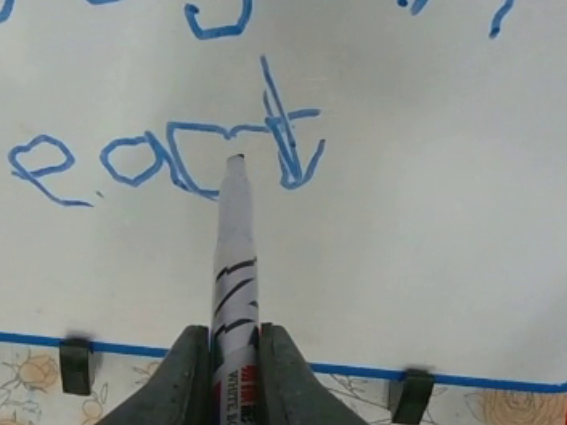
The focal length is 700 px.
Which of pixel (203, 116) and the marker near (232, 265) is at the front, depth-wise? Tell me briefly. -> The marker near (232, 265), by the look of it.
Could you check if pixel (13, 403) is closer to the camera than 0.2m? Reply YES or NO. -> NO
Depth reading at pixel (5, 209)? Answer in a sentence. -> I'd say 0.257m.
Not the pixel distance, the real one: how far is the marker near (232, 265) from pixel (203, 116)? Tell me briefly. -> Just about 0.093m.
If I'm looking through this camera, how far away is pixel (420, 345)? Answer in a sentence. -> I'd estimate 0.302m.
